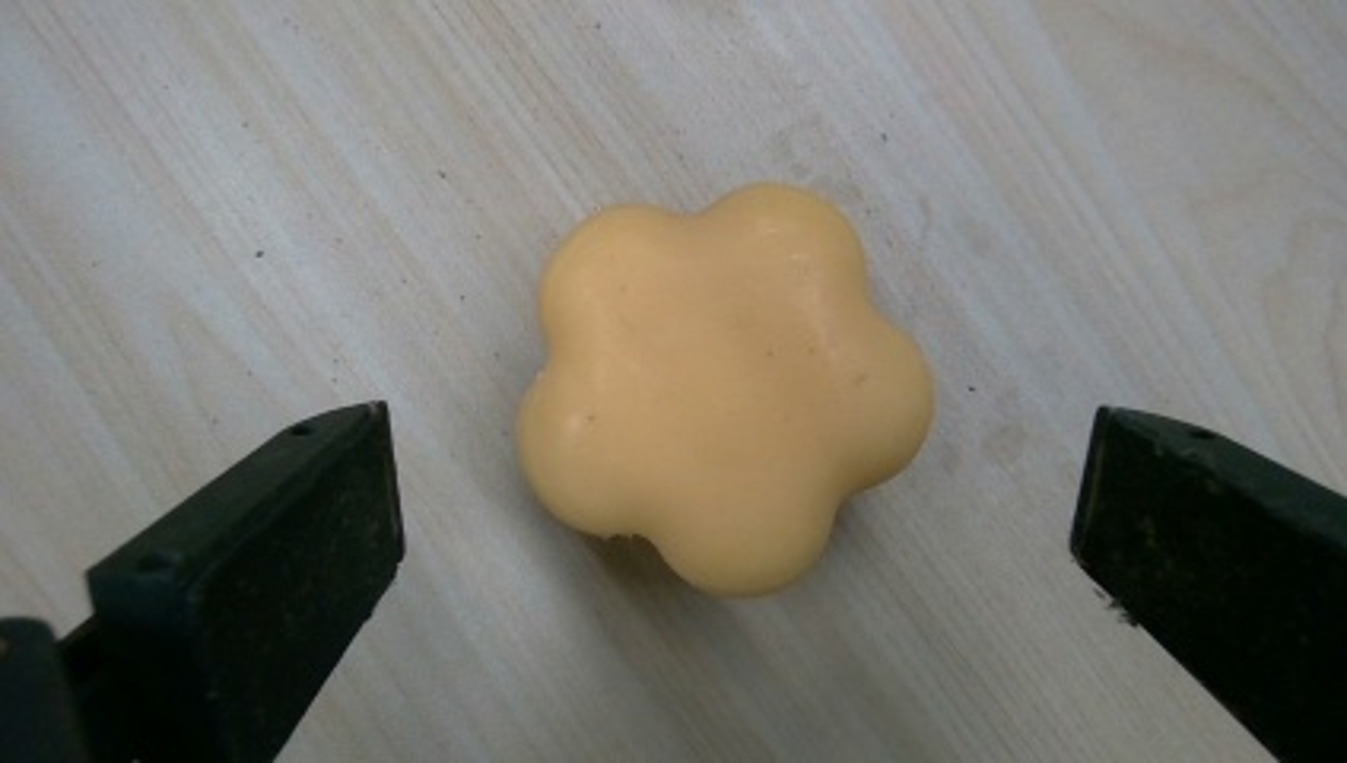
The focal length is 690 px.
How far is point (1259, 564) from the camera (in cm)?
6.4
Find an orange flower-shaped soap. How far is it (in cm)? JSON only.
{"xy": [725, 386], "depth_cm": 10.0}
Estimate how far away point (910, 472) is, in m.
0.14
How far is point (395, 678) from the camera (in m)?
0.13
